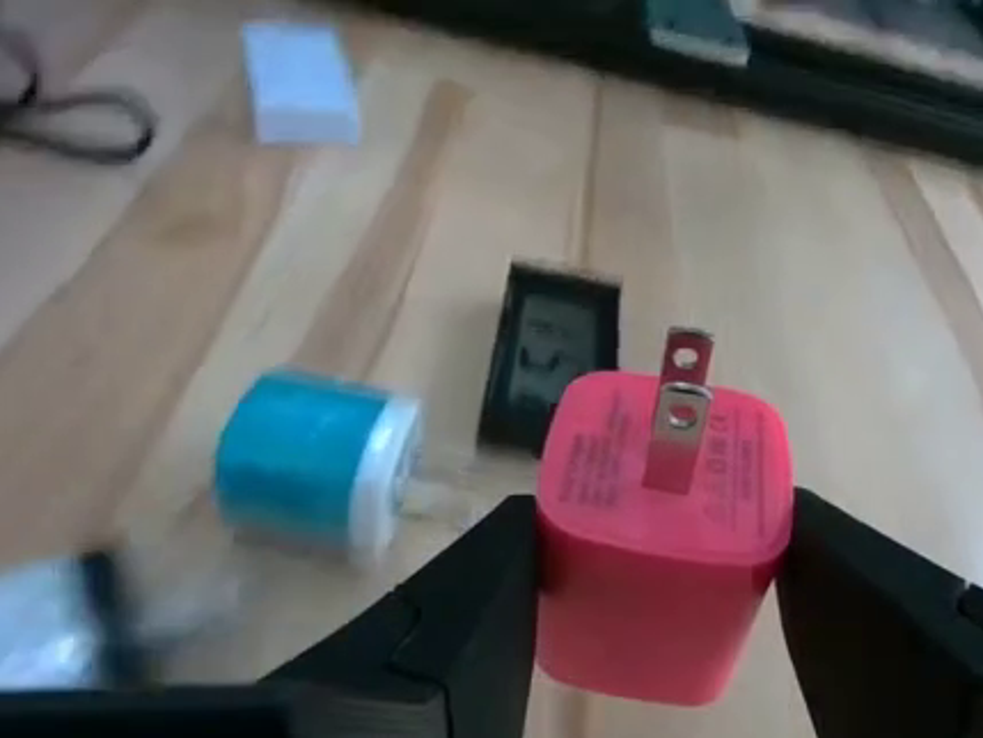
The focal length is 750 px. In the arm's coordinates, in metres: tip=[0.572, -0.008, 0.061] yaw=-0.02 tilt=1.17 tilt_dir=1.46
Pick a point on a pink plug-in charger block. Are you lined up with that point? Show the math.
Pink plug-in charger block: pixel (661, 532)
Spot straight below the gripper: (676, 534)
Offset right in the image ≈ -0.006 m
Offset up in the image ≈ -0.011 m
Image right, in the arm's axes = (cos(yaw), sin(yaw)) = (cos(-0.02), sin(-0.02)) = (1.000, -0.020)
Image up, in the arm's axes = (-sin(yaw), cos(yaw)) = (0.020, 1.000)
Move = offset right × image right + offset up × image up = -0.006 × (1.000, -0.020) + (-0.011) × (0.020, 1.000) = (-0.006, -0.011) m
New position = tip + move = (0.572, -0.008) + (-0.006, -0.011) = (0.566, -0.019) m
Distance to move = √((-0.006)² + (-0.011)²) = 0.013 m
Lined up (within 0.02 m)? 0.013 < 0.02, so yes
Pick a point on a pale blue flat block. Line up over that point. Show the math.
Pale blue flat block: pixel (301, 85)
Spot straight below the gripper: (676, 534)
Offset right in the image ≈ -0.112 m
Offset up in the image ≈ 0.200 m
Image right, in the arm's axes = (cos(yaw), sin(yaw)) = (cos(-0.02), sin(-0.02)) = (1.000, -0.020)
Image up, in the arm's axes = (-sin(yaw), cos(yaw)) = (0.020, 1.000)
Move = offset right × image right + offset up × image up = -0.112 × (1.000, -0.020) + 0.200 × (0.020, 1.000) = (-0.108, 0.202) m
New position = tip + move = (0.572, -0.008) + (-0.108, 0.202) = (0.464, 0.194) m
Distance to move = √((-0.108)² + 0.202²) = 0.229 m
Already lined up (within 0.02 m)? 0.229 ≥ 0.02, so no
